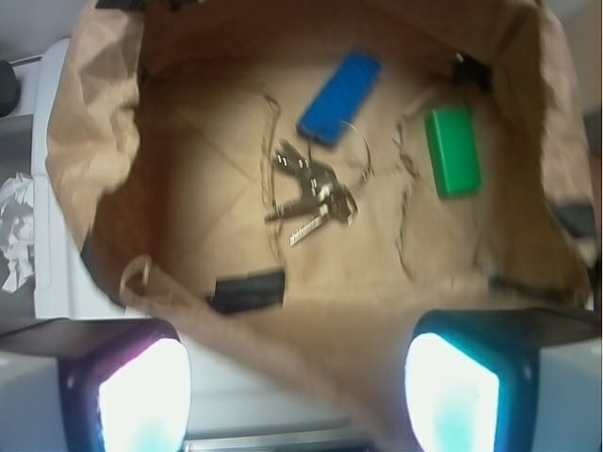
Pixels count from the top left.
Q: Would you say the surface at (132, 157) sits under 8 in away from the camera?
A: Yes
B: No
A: A
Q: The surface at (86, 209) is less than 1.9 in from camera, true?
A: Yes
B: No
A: B
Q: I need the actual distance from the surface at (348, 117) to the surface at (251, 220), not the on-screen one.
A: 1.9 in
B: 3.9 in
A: B
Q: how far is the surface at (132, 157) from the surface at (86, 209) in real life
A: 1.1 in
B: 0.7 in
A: A
